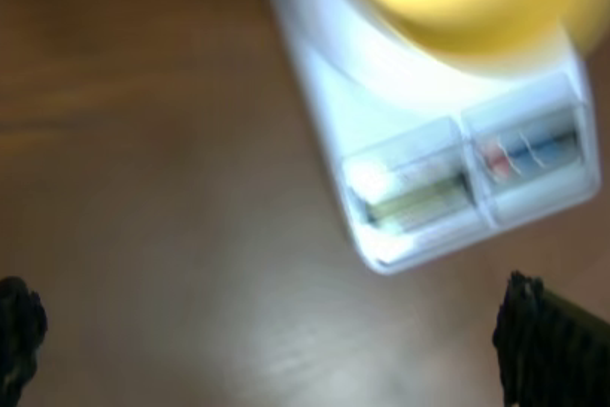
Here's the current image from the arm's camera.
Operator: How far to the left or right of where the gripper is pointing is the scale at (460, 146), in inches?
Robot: right by 4.1 inches
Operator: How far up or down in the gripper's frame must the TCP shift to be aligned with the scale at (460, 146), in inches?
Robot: down by 1.9 inches
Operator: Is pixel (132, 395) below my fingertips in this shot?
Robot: yes
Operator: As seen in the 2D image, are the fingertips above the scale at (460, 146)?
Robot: no
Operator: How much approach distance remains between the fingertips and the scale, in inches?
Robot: 6.6 inches
